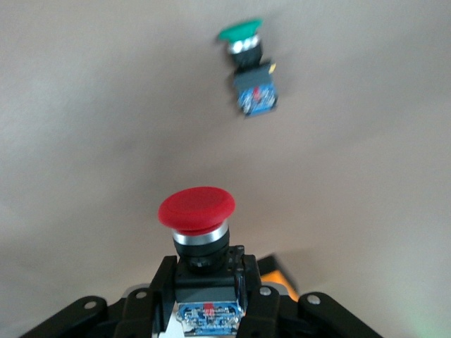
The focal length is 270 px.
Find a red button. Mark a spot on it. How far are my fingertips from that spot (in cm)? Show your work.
Where the fingertips would meet: at (209, 269), depth ≈ 16.4 cm
Red button: at (194, 211), depth ≈ 13.6 cm
Forward = object depth - fingertip depth = 13.6 - 16.4 = -2.8 cm
Right of the fingertips ≈ -0.5 cm
Down from the fingertips ≈ -3.9 cm
Distance = √(forward² + right² + down²) = √((-2.8)² + (-0.5)² + (-3.9)²) = 4.8 cm
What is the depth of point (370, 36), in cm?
24.9
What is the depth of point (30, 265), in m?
0.41
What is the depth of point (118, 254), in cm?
39.1
